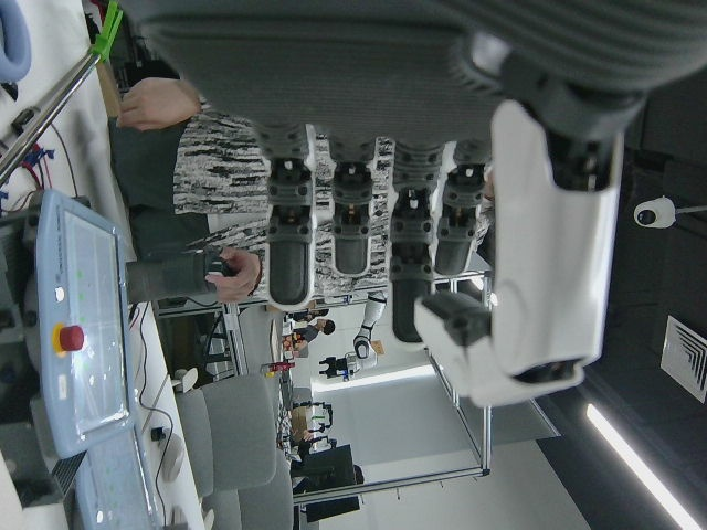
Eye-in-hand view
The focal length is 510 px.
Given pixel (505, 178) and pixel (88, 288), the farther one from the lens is pixel (88, 288).
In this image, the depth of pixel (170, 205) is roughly 42.5 in.
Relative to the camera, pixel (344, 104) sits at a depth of 3.7 in.
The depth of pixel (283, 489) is 91.4 in.
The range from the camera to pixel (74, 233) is 25.1 in.
